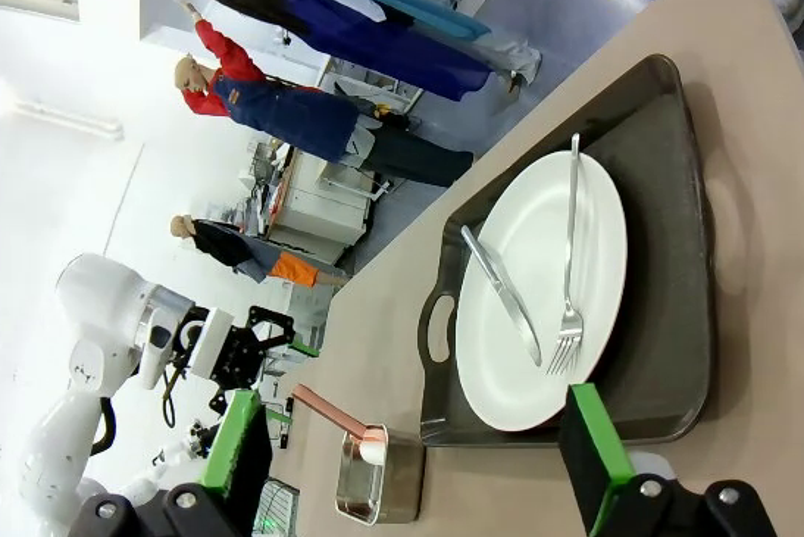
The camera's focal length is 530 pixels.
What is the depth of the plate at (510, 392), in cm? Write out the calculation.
Actual span ~ 22.9 cm
Edges: (507, 429), (570, 178)
Apparent span = sqrt((570 - 507)**2 + (429 - 178)**2) = 259 px
Distance = focal length * actual span / apparent span = 530 * 22.9 / 259 = 46.9 cm
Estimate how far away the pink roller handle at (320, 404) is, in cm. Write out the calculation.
Actual span ~ 10.6 cm
Edges: (294, 387), (364, 434)
Apparent span = sqrt((364 - 294)**2 + (434 - 387)**2) = 84 px
Distance = focal length * actual span / apparent span = 530 * 10.6 / 84 = 66.9 cm
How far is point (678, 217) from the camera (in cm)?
35.0
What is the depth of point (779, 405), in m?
0.244
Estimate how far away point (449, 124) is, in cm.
312.8
